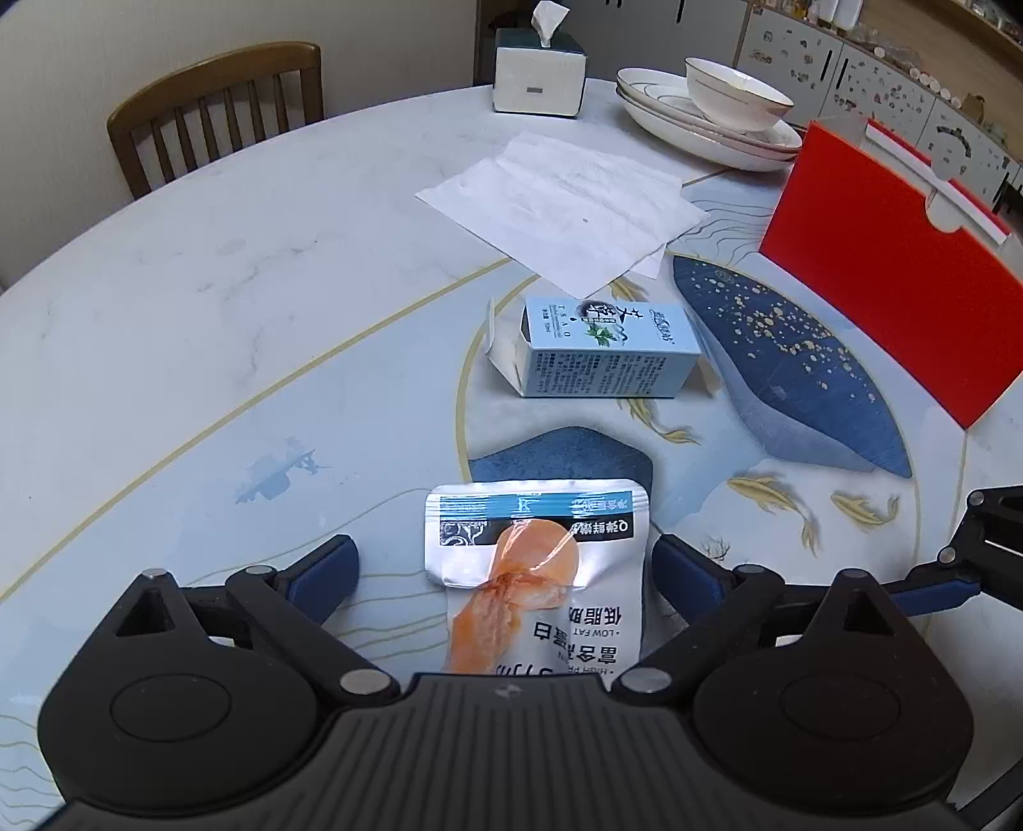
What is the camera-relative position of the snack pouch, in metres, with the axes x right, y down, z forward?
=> 0.010, 0.043, 0.144
